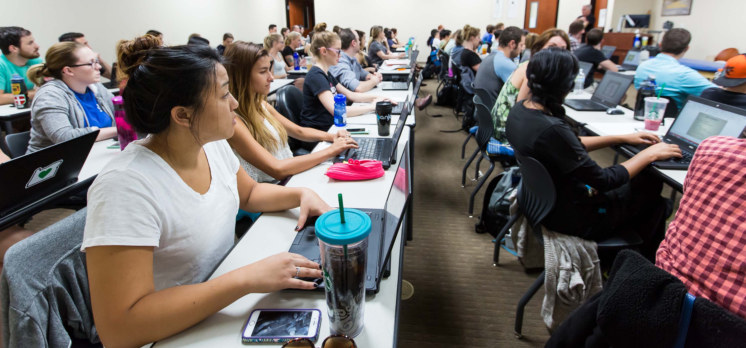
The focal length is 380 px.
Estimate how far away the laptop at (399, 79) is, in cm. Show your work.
Edges: (382, 79), (411, 79)
True size ~ 30.0 cm
Apparent size = 411 - 382 = 29 px
Depth = focal length * true size / apparent size = 380 * 30.0 / 29 = 393.1 cm
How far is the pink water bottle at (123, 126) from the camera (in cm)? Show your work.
Edges: (116, 95), (126, 145)
True size ~ 24.9 cm
Apparent size = sqrt((126 - 116)**2 + (145 - 95)**2) = 51 px
Depth = focal length * true size / apparent size = 380 * 24.9 / 51 = 185.5 cm
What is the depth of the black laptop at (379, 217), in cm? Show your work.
Edges: (289, 251), (406, 147)
True size ~ 36.5 cm
Apparent size = sqrt((406 - 289)**2 + (251 - 147)**2) = 157 px
Depth = focal length * true size / apparent size = 380 * 36.5 / 157 = 88.3 cm
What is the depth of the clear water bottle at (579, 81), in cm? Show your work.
Edges: (582, 68), (577, 94)
True size ~ 23.0 cm
Apparent size = sqrt((582 - 577)**2 + (94 - 68)**2) = 26 px
Depth = focal length * true size / apparent size = 380 * 23.0 / 26 = 336.2 cm
